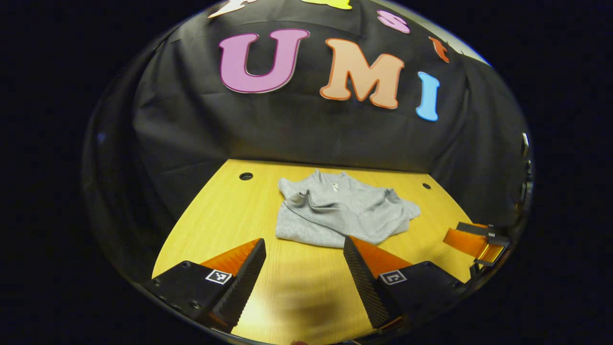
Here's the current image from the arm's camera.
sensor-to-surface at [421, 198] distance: 48.0 centimetres.
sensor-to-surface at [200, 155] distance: 55.1 centimetres.
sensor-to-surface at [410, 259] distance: 25.4 centimetres.
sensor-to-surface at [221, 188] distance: 45.8 centimetres.
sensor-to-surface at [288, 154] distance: 61.2 centimetres.
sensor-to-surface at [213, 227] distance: 31.8 centimetres.
